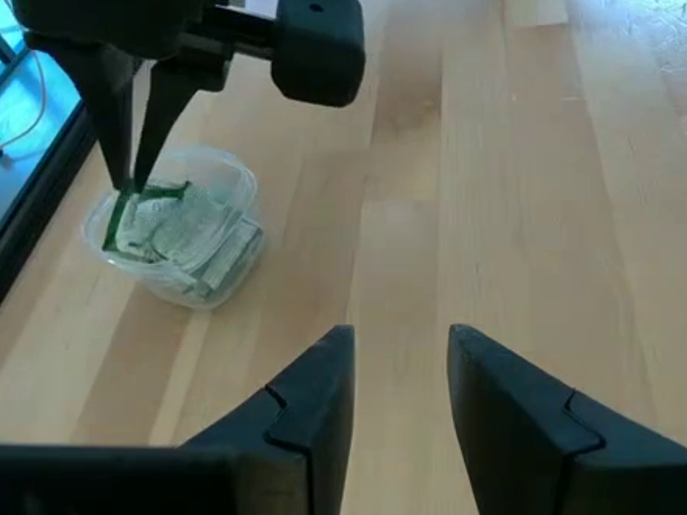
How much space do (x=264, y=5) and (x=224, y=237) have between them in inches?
13.64

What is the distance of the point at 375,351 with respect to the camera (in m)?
0.256

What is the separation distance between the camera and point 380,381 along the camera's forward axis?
0.246 metres

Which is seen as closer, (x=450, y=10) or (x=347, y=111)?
(x=347, y=111)

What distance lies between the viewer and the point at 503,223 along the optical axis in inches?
11.34

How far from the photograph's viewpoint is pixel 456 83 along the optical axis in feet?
1.216

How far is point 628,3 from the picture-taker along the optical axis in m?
0.386

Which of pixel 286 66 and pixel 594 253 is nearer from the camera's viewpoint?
pixel 286 66

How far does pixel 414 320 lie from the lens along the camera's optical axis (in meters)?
0.262

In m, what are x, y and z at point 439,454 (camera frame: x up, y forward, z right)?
(-0.087, 0.221, 0.042)

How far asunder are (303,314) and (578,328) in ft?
0.459

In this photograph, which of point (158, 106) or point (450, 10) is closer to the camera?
point (158, 106)

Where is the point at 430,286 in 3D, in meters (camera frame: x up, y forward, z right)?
(-0.016, 0.273, 0.047)

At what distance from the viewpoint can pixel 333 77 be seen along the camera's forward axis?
0.213m

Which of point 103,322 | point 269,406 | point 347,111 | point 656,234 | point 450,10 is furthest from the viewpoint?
point 450,10

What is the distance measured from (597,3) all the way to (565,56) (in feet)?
0.237

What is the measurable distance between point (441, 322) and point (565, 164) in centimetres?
13.1

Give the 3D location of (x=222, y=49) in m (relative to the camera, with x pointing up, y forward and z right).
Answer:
(0.090, 0.218, -0.052)

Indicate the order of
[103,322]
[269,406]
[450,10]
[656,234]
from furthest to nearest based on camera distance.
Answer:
1. [450,10]
2. [103,322]
3. [656,234]
4. [269,406]

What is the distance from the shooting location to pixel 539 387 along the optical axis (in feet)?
0.241

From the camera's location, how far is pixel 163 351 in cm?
28.2

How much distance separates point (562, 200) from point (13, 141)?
2396mm

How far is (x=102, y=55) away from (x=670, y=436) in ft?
0.918
